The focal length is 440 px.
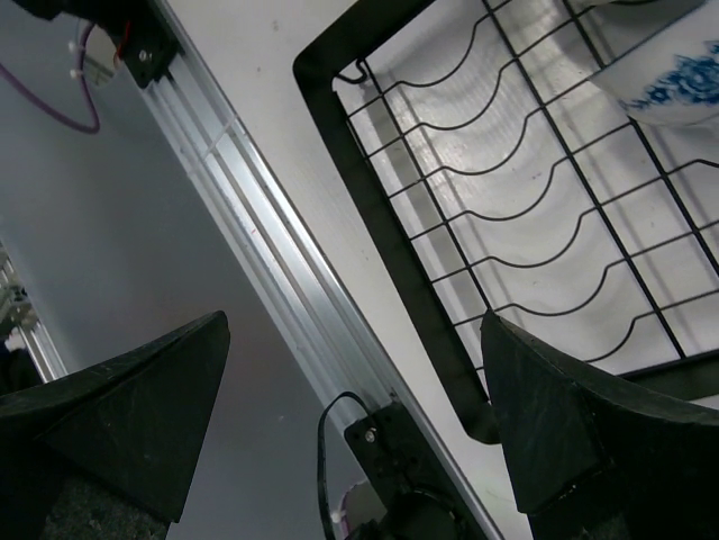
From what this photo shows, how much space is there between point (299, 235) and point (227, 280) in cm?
10.8

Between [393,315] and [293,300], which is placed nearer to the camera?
[393,315]

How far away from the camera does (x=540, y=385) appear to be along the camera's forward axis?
96mm

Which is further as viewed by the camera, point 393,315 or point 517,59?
point 393,315

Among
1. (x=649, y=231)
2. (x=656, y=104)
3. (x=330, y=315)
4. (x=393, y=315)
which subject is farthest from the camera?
(x=330, y=315)

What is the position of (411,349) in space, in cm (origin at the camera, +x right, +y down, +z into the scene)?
(3.6, 6.8, 36.9)

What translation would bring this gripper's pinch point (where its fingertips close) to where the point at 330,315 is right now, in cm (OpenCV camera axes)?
(-2.9, 2.5, 25.5)

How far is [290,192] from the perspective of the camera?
0.408 meters

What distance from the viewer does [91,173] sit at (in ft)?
1.827

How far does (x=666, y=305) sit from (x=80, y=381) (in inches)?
11.69

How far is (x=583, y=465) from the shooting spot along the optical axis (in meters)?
0.077

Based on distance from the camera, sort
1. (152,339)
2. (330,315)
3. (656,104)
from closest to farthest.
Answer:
(656,104)
(330,315)
(152,339)

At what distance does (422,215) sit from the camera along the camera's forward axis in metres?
0.333

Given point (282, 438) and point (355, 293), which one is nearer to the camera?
point (355, 293)

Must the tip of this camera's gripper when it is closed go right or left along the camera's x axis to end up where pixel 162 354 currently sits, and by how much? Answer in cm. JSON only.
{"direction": "left", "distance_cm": 4.4}

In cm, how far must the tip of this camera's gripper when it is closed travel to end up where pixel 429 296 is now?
18.9

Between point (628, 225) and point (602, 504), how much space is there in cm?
24.1

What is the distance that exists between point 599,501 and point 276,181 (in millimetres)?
382

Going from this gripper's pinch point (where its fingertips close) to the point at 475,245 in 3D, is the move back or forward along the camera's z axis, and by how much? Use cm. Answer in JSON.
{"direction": "forward", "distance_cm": 16.8}

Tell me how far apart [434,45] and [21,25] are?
593 mm

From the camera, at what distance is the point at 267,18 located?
0.393 m

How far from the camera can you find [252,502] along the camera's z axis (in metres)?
0.492

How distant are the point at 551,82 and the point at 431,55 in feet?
0.297

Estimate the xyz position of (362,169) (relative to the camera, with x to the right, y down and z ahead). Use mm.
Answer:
(-4, -74, 332)

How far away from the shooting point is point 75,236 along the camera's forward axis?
0.594 meters

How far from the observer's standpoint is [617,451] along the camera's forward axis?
66 millimetres

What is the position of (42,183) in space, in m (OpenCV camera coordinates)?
(-0.461, -0.119, 0.618)
